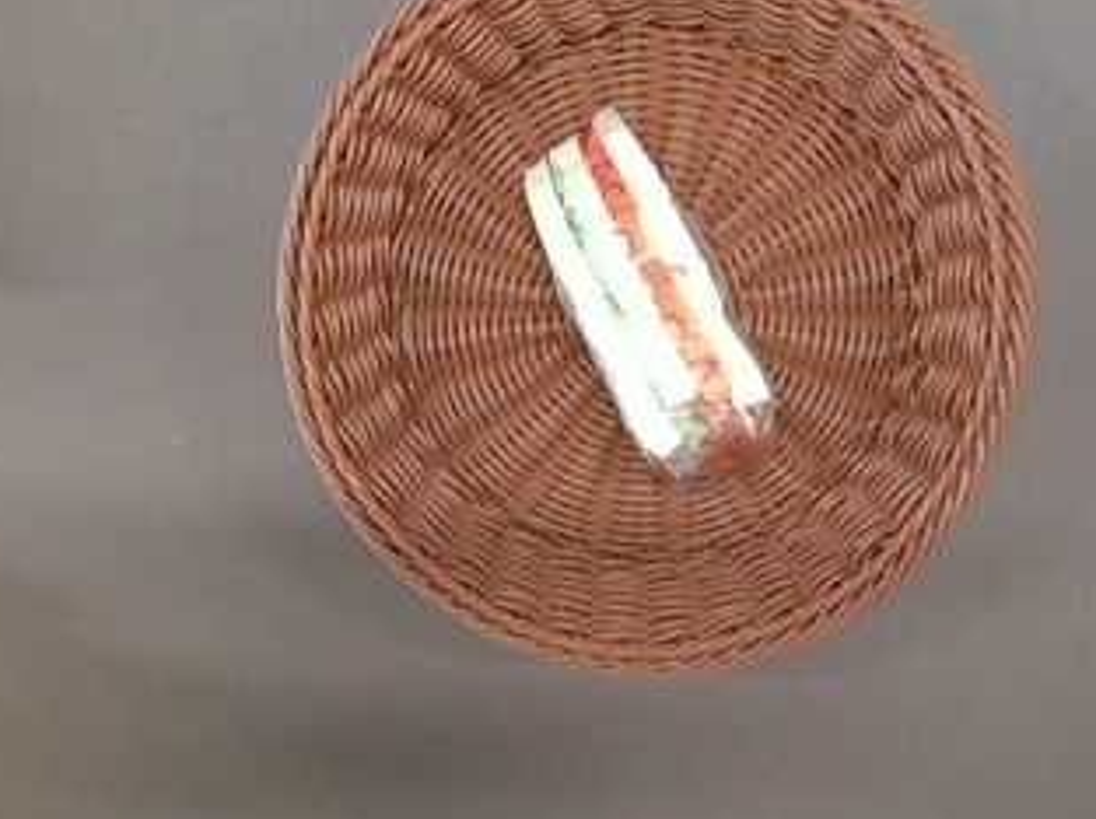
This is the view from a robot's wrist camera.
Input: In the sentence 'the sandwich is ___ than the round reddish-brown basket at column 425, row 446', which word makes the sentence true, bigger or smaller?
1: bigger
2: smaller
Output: 2
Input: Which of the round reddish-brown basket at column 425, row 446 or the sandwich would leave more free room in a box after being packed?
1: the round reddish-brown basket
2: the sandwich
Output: 2
